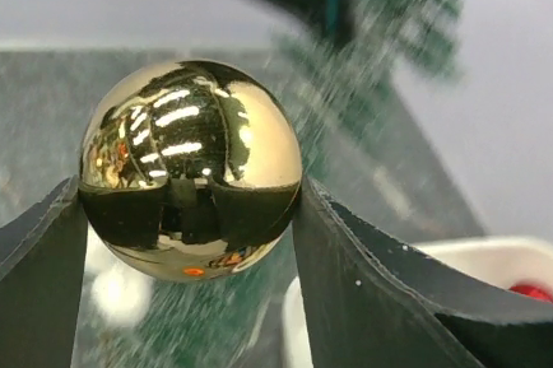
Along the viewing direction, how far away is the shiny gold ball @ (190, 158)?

12 cm

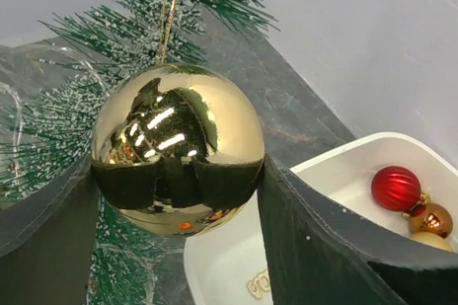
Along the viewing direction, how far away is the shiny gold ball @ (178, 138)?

12 cm

